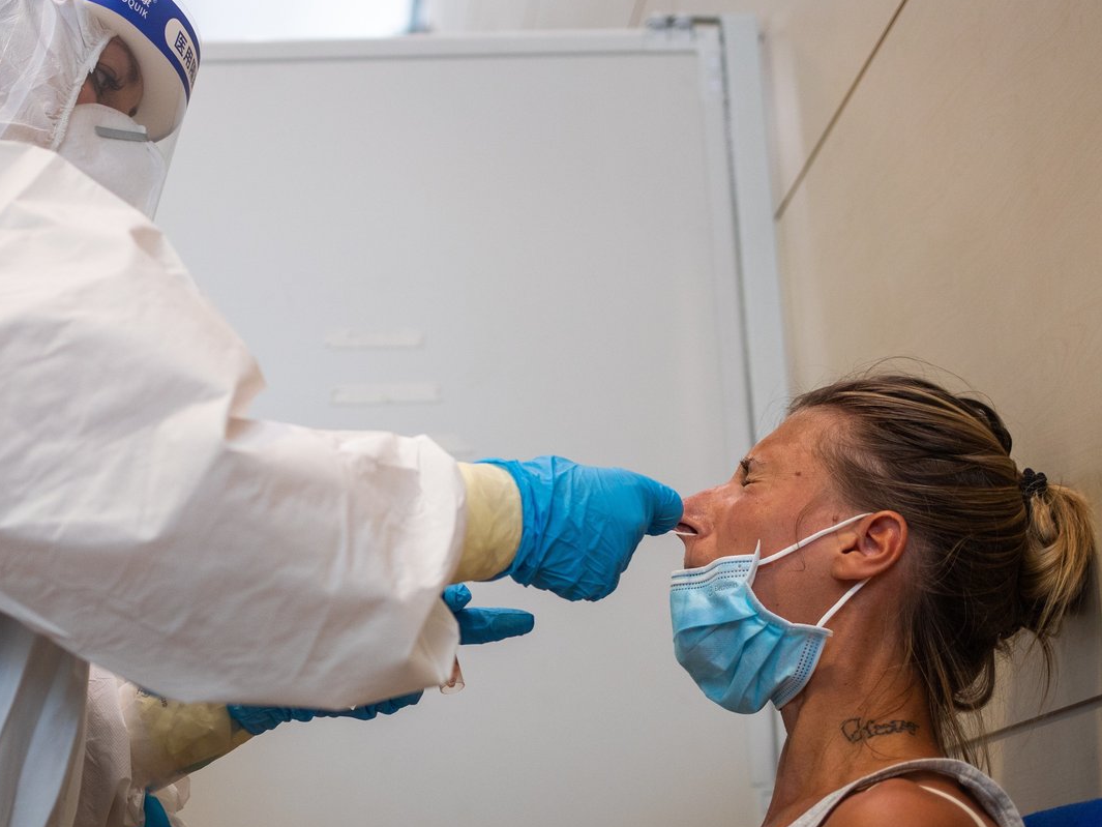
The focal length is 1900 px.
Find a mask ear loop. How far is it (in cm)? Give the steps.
Pixel: (800, 548)
Endpoints: (753, 550), (870, 581)
Size in the image = √((870 − 753)² + (581 − 550)²) = 121 px
True size ≈ 8.4 cm
Depth = focal length × true size ÷ size in the image = 1900 × 8.4 ÷ 121 = 131.9 cm
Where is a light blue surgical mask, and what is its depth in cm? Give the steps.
Pixel: (745, 632)
Endpoints: (703, 693), (860, 513)
Size in the image = √((860 − 703)² + (693 − 513)²) = 239 px
True size ≈ 16.5 cm
Depth = focal length × true size ÷ size in the image = 1900 × 16.5 ÷ 239 = 131.2 cm
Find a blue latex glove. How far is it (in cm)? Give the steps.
Pixel: (582, 524)
Endpoints: (518, 536), (682, 505)
Size in the image = √((682 − 518)² + (536 − 505)²) = 167 px
True size ≈ 10.1 cm
Depth = focal length × true size ÷ size in the image = 1900 × 10.1 ÷ 167 = 114.9 cm
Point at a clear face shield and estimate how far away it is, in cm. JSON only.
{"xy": [71, 53], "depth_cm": 124.2}
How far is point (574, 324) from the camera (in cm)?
192.0
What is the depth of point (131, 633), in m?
1.006
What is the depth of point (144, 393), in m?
0.985
